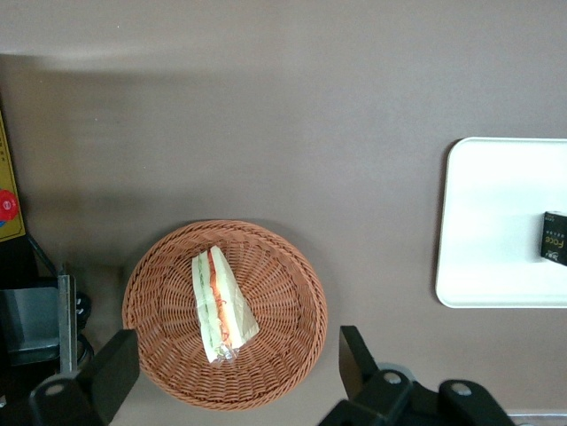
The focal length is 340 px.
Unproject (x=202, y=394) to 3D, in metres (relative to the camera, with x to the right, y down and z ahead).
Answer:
(-0.125, 0.264, 0.510)

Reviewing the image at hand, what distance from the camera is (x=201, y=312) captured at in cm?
44.8

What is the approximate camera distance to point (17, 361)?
469 millimetres

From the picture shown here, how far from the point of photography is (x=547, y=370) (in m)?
0.574

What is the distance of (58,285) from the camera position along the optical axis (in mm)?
456

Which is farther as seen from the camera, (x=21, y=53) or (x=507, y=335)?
(x=507, y=335)

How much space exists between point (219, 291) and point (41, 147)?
338 mm

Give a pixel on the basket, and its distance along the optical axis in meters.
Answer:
(292, 293), 0.526 meters

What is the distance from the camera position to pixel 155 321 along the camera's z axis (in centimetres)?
51.8

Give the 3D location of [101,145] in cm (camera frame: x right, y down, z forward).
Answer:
(-27.0, -10.6, 50.0)

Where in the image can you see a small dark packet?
(555, 238)

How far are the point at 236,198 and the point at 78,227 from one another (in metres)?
0.245

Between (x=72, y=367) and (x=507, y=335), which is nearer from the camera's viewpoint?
(x=72, y=367)

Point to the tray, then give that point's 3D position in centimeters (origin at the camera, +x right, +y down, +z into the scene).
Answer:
(495, 223), at (32.5, 0.9, 53.0)

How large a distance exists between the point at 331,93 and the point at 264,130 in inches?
4.37

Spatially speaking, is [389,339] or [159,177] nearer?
[159,177]

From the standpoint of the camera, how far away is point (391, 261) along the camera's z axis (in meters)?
0.539

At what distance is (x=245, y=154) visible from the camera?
0.506 meters

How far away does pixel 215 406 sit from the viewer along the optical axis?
0.501 meters

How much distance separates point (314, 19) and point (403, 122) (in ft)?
0.637
